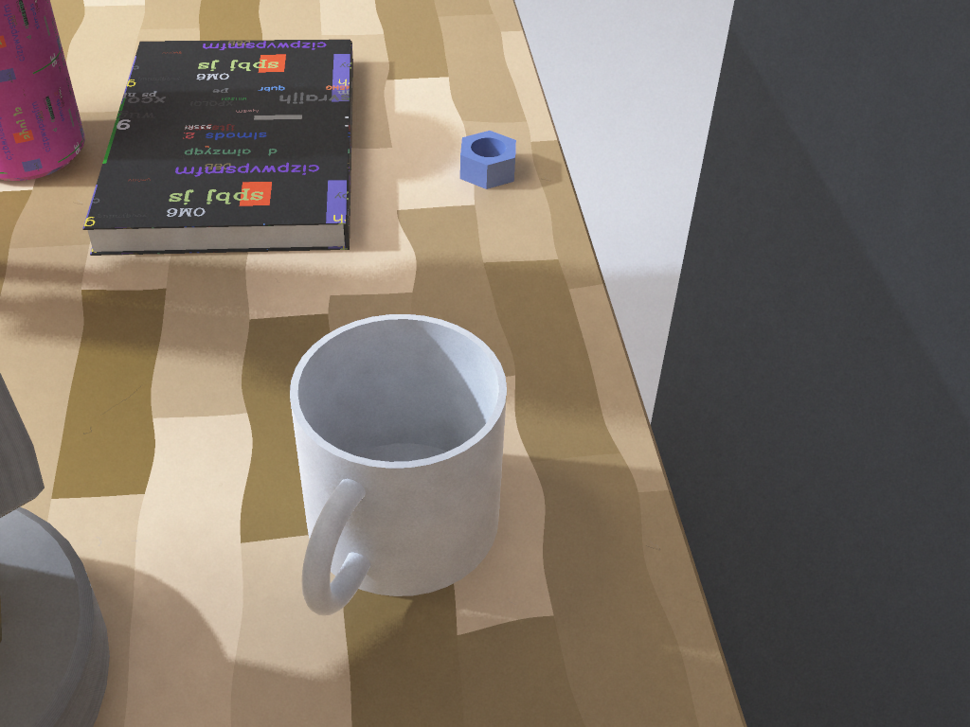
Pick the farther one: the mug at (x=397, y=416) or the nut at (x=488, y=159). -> Probably the nut.
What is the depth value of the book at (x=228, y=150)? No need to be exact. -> Estimated at 0.64 metres.
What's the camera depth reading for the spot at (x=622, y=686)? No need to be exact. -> It's roughly 0.42 metres from the lens.
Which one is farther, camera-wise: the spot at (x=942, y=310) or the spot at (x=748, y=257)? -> The spot at (x=748, y=257) is more distant.
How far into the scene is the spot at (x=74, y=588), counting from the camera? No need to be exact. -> 0.40 metres from the camera.
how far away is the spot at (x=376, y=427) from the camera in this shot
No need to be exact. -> Roughly 0.49 metres from the viewpoint.
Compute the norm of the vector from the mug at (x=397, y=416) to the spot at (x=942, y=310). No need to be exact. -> Around 0.46 metres, point to point.
